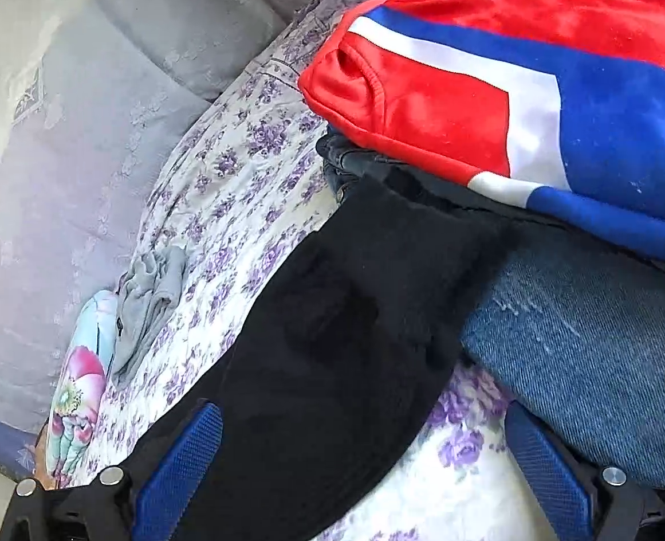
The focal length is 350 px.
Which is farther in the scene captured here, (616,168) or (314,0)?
(314,0)

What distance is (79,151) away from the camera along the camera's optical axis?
67.5 cm

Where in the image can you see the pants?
(339, 359)

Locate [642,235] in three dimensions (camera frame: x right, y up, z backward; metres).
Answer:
(0.082, 0.012, -0.067)

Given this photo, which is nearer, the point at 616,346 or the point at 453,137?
the point at 616,346

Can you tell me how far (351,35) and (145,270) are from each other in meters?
0.519

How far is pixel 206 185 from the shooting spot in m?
0.668

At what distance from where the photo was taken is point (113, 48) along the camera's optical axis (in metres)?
0.570

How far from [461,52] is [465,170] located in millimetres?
99

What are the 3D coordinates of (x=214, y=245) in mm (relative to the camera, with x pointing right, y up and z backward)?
(-178, 39, -511)

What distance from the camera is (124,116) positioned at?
65.8 centimetres

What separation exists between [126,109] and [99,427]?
0.686 meters

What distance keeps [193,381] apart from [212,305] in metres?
0.098

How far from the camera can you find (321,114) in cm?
22.4

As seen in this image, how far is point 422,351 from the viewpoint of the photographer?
0.118 meters

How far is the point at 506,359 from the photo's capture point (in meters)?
0.097

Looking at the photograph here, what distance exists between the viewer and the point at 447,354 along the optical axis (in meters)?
0.114

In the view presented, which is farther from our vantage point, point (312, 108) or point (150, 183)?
point (150, 183)

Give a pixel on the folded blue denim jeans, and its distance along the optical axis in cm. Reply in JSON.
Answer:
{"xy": [648, 370], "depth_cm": 5.9}
